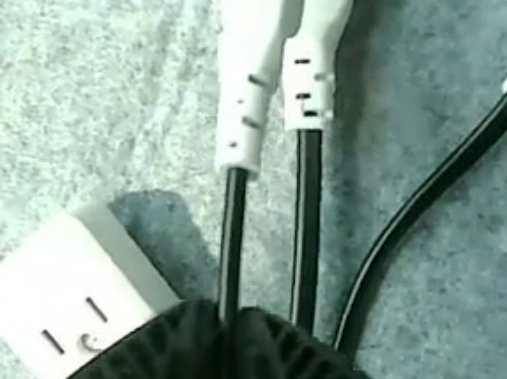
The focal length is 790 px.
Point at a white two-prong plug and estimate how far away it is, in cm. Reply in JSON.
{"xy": [258, 16], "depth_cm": 17.3}
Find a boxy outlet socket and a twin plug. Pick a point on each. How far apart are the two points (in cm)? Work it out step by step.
Boxy outlet socket: at (60, 295), depth ~ 16.8 cm
Twin plug: at (318, 23), depth ~ 17.3 cm
Gap in the image plane ~ 8.0 cm
Depth gap = 17.3 - 16.8 = 0.5 cm
Total distance = sqrt(gap in the image plane**2 + depth gap**2) = sqrt(8.0**2 + 0.5**2) = 8.0 cm
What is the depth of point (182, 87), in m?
0.19
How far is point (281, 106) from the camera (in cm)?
18.2
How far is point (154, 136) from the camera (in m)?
0.19
